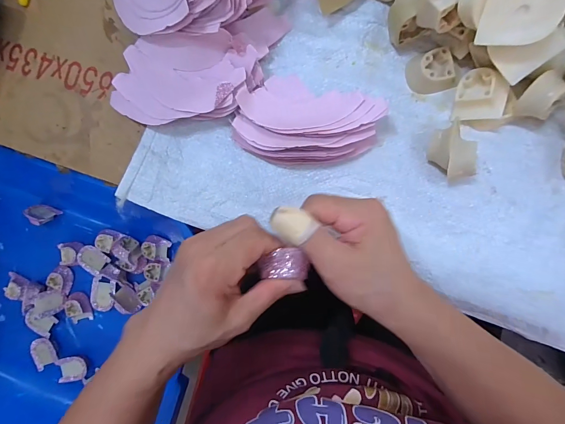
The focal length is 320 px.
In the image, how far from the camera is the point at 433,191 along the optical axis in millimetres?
339

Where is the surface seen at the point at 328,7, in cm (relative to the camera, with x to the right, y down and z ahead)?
(4.3, -20.1, 32.0)

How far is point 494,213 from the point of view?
340 mm

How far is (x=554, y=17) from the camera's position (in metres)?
0.249

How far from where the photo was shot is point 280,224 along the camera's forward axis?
224 millimetres

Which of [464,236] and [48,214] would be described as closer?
[464,236]

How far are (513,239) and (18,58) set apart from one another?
56.2 cm

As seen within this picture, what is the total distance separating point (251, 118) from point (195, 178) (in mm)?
89

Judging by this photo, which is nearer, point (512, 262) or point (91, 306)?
point (512, 262)

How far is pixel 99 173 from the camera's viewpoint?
0.340m

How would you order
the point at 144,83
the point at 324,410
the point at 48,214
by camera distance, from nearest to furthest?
the point at 324,410 < the point at 144,83 < the point at 48,214

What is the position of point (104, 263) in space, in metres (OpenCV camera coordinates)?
(-0.322, 0.093, 0.547)

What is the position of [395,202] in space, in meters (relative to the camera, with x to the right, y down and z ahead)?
(0.114, -0.010, 0.340)

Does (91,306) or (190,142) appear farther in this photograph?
(91,306)

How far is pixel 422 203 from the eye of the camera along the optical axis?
340mm

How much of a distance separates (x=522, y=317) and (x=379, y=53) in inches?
11.80

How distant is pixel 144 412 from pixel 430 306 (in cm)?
22.0

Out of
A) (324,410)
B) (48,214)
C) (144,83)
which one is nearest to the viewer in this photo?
(324,410)

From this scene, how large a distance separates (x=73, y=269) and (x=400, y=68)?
612mm

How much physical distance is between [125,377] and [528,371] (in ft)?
0.958

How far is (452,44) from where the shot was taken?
321 millimetres

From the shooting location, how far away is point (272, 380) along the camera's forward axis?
1.051 ft

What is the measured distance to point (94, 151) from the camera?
33.5 centimetres
